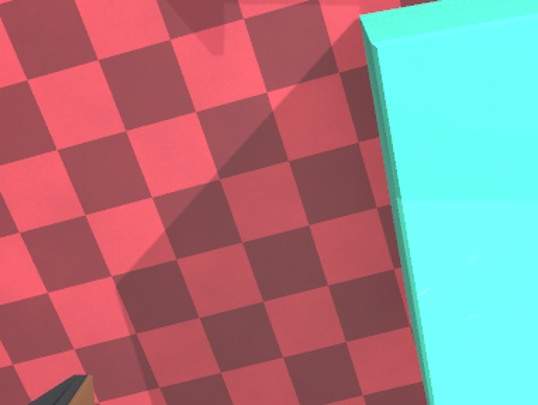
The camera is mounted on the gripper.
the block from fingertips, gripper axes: right by 0.046 metres; up by 0.027 metres; forward by 0.032 metres
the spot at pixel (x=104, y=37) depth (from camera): 0.215 metres
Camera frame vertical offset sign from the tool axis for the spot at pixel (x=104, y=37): up
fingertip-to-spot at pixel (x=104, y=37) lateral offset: left by 0.084 metres
